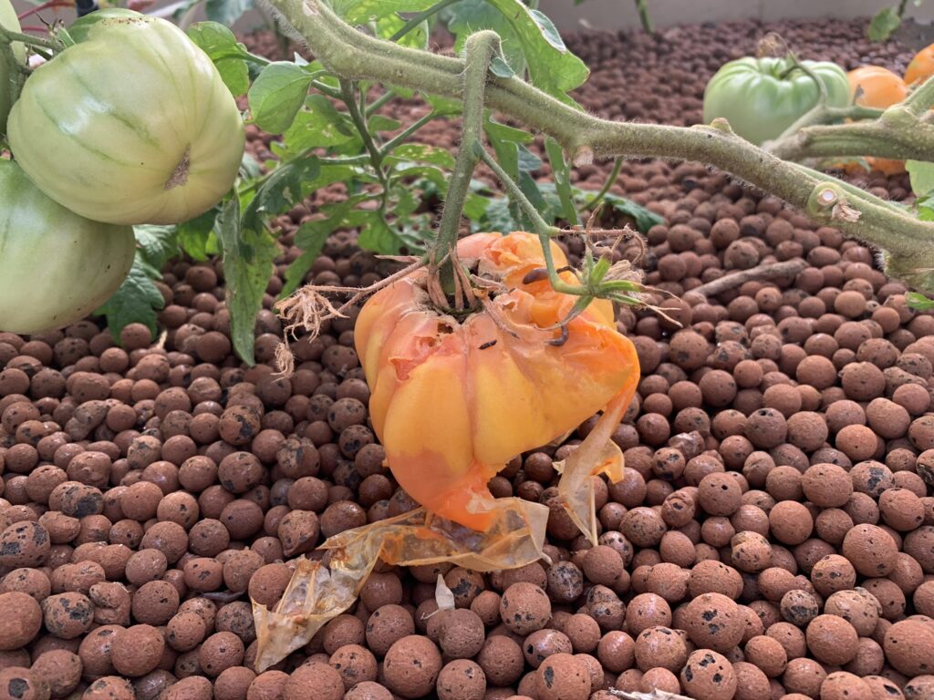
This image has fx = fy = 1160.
width of the unripe green tomato at pixel (x=129, y=124) = 7.0cm
width of the tomato plant stem at pixel (x=466, y=153) in scene = 0.7cm
the serrated green leaf at pixel (x=244, y=273) z distance from camera = 44.6cm
